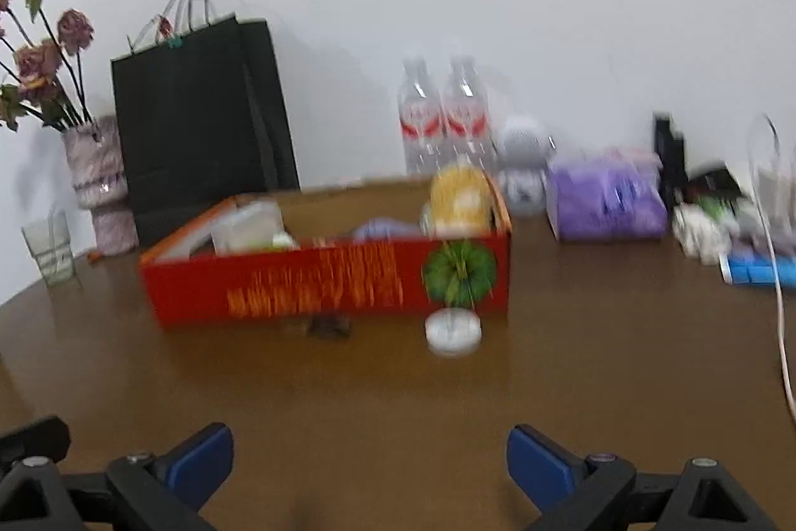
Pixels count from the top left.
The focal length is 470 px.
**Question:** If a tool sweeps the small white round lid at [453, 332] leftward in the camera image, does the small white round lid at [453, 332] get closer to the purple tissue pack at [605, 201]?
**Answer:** no

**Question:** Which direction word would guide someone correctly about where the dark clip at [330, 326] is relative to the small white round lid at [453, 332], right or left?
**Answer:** left

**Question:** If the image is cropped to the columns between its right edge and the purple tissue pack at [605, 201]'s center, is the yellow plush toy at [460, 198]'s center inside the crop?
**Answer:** no

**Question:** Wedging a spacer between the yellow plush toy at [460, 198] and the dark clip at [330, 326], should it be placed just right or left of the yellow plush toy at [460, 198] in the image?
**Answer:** left

